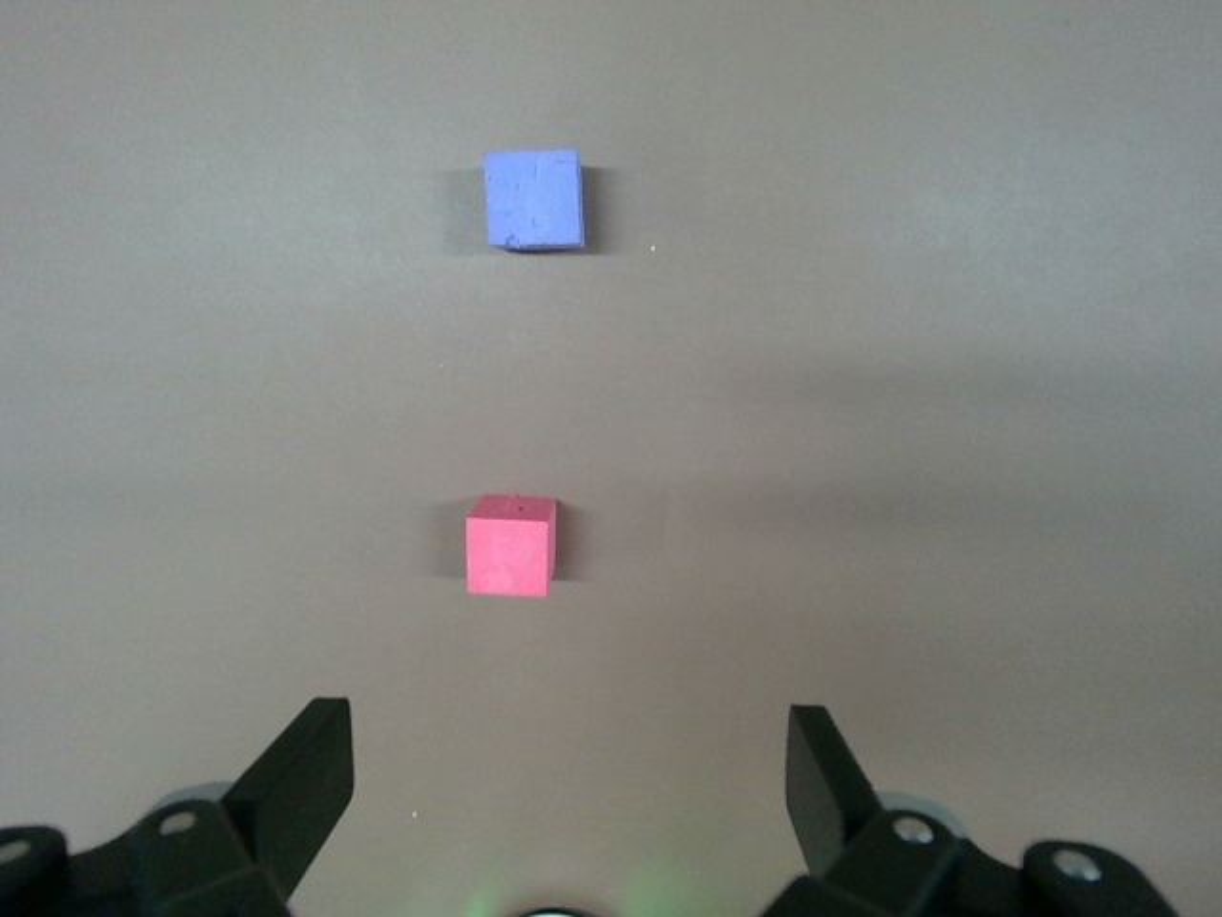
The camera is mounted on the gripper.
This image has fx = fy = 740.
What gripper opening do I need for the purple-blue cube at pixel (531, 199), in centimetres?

6.4 centimetres

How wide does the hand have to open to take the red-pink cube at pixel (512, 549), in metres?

0.066 metres

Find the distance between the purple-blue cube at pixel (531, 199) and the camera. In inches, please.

19.1 inches

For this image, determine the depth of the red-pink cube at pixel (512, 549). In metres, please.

0.544 metres

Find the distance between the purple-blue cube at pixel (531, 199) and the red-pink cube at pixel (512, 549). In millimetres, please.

244 millimetres

